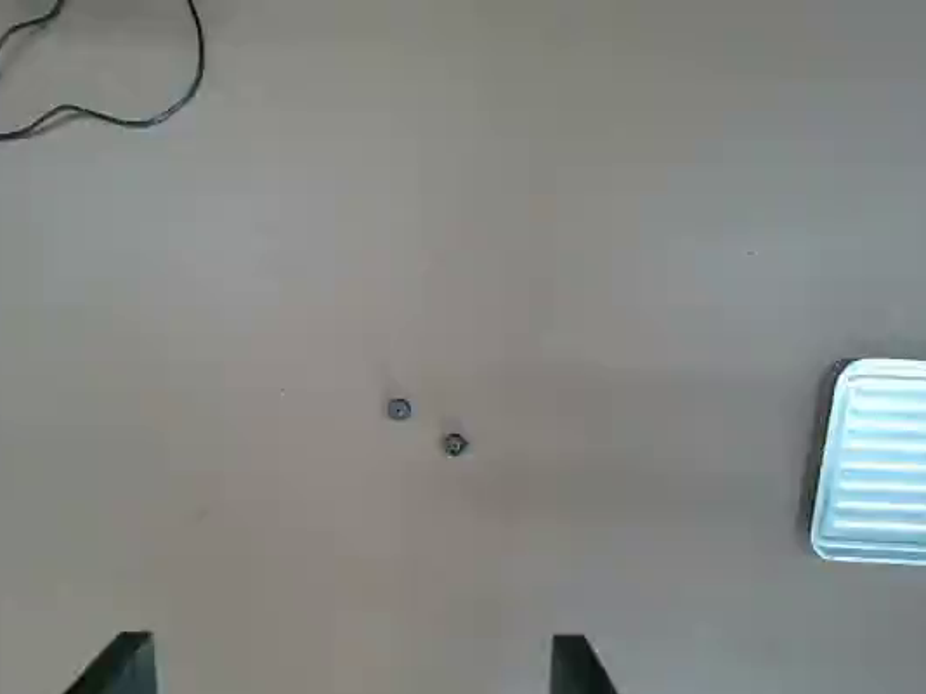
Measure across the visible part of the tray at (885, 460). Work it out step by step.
Real size ≈ 20.0 cm
Opposite edges: (873, 360), (873, 563)
Size in the image = 563 - 360 = 203 px
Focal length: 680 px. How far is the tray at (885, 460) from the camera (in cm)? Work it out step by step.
Depth = focal length × real size / size in the image = 680 × 20.0 / 203 = 67.0 cm
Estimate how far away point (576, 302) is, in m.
0.62
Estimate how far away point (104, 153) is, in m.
0.61
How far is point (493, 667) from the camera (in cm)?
69.5
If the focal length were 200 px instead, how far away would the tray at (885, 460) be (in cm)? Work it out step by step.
Depth = focal length × real size / size in the image = 200 × 20.0 / 203 = 19.7 cm
